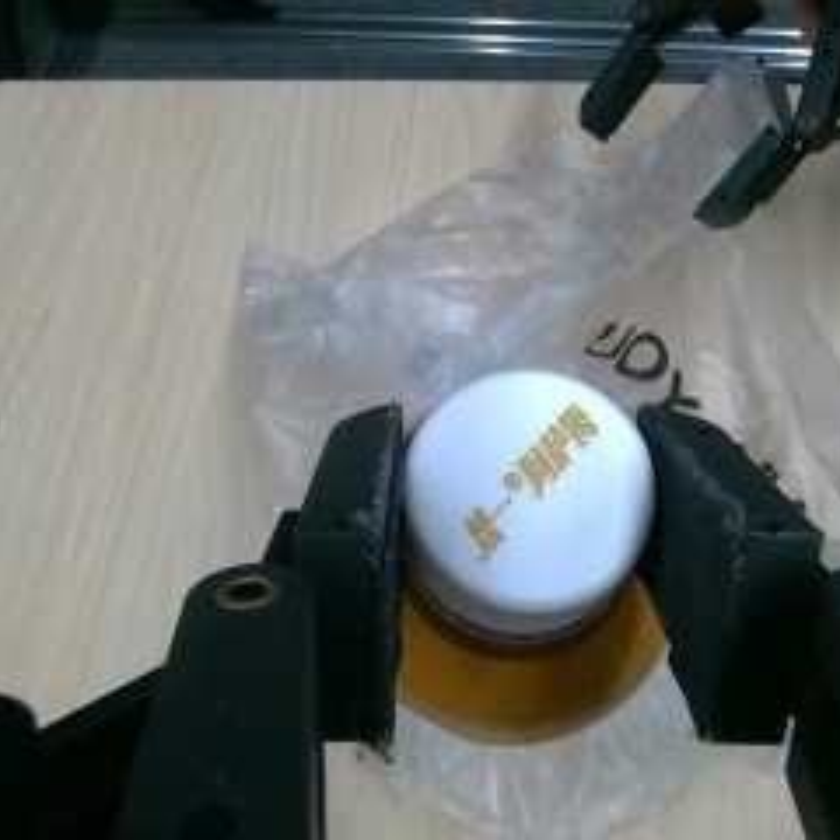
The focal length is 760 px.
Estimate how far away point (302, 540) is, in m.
0.073
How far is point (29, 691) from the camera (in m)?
0.354
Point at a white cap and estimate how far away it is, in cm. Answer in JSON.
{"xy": [530, 495], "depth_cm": 8.9}
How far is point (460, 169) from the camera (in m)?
0.437
